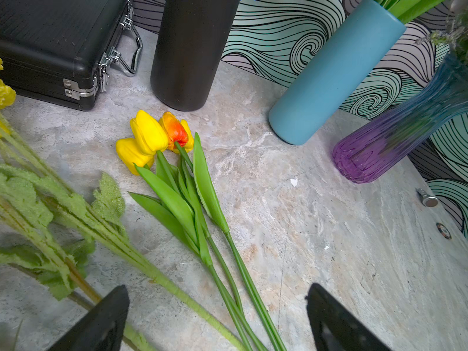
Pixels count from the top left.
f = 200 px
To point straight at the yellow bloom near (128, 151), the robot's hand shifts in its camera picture up.
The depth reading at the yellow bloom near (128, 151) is 0.227 meters.
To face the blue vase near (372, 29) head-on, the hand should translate 0.209 meters to the right and 0.137 meters up.
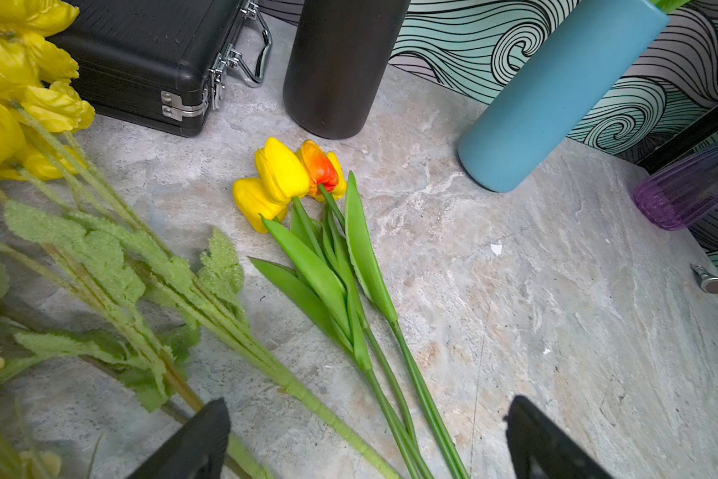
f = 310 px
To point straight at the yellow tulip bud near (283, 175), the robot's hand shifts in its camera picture up.
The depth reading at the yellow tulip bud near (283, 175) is 0.225 meters.
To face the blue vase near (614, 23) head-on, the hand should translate 0.223 meters to the right and 0.122 meters up.
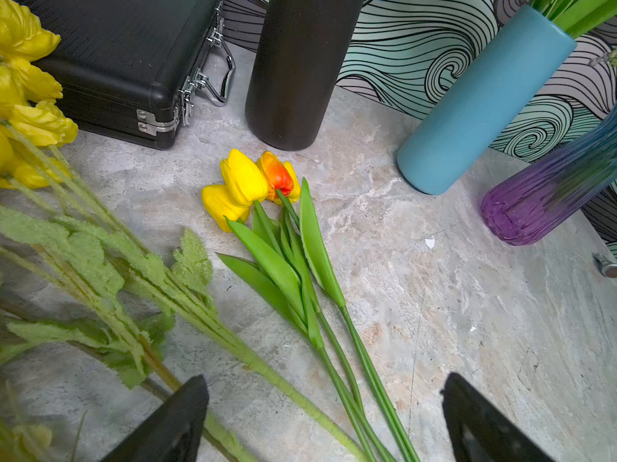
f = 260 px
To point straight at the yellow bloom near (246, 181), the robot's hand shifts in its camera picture up.
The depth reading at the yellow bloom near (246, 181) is 0.219 meters.
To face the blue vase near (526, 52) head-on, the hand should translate 0.214 meters to the right and 0.127 meters up.
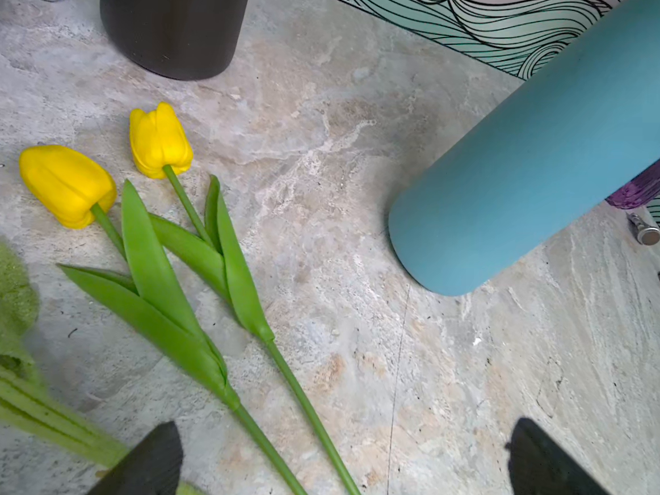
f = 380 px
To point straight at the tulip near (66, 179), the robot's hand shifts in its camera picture up.
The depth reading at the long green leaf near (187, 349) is 0.202 meters.
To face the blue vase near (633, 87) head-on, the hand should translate 0.146 meters to the right and 0.055 meters up.
